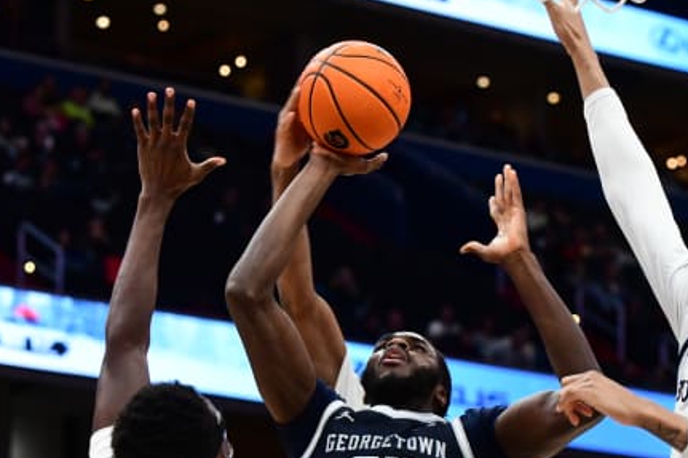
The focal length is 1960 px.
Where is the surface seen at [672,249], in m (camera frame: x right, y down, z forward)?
(0.87, 0.06, 5.23)

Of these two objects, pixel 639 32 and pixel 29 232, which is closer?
pixel 29 232

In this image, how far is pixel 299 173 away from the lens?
17.0 feet

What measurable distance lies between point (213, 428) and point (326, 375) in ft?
5.45

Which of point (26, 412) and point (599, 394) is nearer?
point (599, 394)

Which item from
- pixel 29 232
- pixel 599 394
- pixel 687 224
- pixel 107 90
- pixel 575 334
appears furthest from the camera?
pixel 687 224

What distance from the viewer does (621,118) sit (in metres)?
5.39

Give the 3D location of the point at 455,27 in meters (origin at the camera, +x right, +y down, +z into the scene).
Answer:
(1.53, -2.75, 26.93)

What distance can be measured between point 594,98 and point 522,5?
2125 cm

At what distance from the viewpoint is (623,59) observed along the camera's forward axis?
2720cm

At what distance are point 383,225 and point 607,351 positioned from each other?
3.36 metres

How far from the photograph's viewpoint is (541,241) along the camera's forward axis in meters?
26.2

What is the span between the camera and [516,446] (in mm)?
4909

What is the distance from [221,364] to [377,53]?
15.2 metres

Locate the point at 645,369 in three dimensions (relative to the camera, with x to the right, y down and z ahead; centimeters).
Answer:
(380, 177, 2476)

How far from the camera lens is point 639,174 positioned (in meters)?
5.32

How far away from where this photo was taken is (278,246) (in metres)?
4.88

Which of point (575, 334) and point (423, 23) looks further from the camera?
point (423, 23)

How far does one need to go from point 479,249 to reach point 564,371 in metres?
0.39

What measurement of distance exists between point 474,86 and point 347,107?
26.0 m

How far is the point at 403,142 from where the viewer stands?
2625 cm

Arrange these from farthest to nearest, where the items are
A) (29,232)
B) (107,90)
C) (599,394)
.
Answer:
(107,90) > (29,232) > (599,394)

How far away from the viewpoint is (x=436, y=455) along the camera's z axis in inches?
195
